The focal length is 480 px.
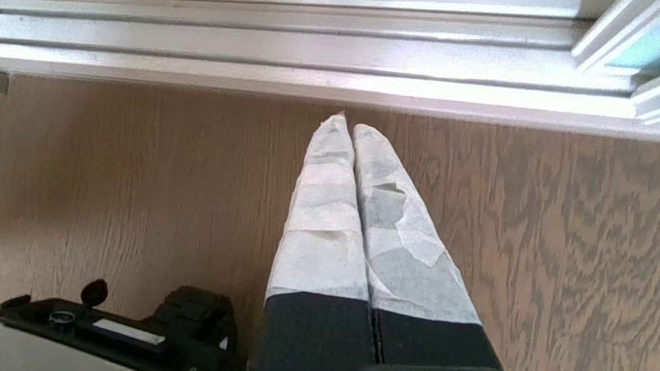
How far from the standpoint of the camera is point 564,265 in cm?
54.4

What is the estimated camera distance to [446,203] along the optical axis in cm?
57.2

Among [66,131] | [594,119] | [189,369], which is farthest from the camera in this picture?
[66,131]

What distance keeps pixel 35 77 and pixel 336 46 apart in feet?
1.61

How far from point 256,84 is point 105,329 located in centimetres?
30.8

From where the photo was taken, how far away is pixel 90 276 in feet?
2.24

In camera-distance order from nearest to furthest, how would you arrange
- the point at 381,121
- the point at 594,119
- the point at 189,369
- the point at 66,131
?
the point at 189,369
the point at 594,119
the point at 381,121
the point at 66,131

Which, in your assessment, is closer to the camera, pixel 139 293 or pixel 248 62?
pixel 248 62

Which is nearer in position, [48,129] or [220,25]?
[220,25]

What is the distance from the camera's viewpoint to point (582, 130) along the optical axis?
1.719ft

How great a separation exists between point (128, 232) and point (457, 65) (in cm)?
49.1

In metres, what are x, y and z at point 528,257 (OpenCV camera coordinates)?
(0.224, 0.081, 0.552)

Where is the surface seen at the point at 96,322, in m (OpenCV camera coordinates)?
(-0.217, 0.127, 0.437)

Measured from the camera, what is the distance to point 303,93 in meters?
0.56

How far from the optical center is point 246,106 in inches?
24.66

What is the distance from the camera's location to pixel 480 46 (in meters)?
0.49

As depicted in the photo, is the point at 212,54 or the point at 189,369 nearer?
the point at 189,369

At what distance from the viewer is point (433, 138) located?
0.57 m

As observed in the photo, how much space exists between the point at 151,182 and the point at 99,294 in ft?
0.69

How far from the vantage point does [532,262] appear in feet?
1.81

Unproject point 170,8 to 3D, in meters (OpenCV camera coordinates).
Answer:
(-0.198, -0.220, 0.573)

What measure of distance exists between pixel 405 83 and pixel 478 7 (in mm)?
106

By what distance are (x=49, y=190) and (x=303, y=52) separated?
0.45 meters
